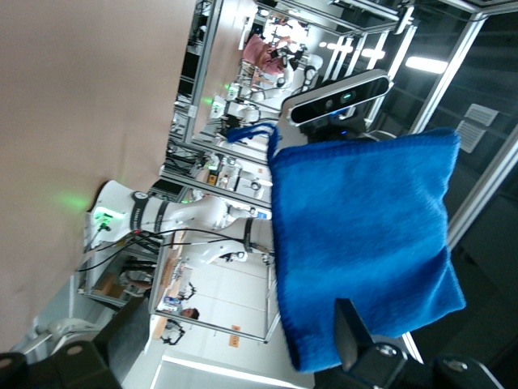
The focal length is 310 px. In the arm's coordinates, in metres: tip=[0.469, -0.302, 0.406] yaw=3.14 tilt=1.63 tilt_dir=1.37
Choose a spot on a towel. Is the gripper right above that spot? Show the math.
Towel: at (364, 243)
Spot straight below the gripper: left of the image
Error right in the image: about 0.042 m
Error up in the image: about -0.045 m
Image right, in the arm's axes = (cos(yaw), sin(yaw)) = (cos(3.14), sin(3.14)) = (-1.000, 0.002)
Image up, in the arm's axes = (-sin(yaw), cos(yaw)) = (-0.002, -1.000)
Move = error right * image right + error up * image up = 0.042 * (-1.000, 0.002) + (-0.045) * (-0.002, -1.000) = (-0.042, 0.045) m
Target = tip + move = (0.469, -0.302) + (-0.042, 0.045) = (0.427, -0.257) m
Distance to move = sqrt((-0.042)^2 + 0.045^2) = 0.062 m
Lined up (within 0.02 m)? 0.062 >= 0.02, so no
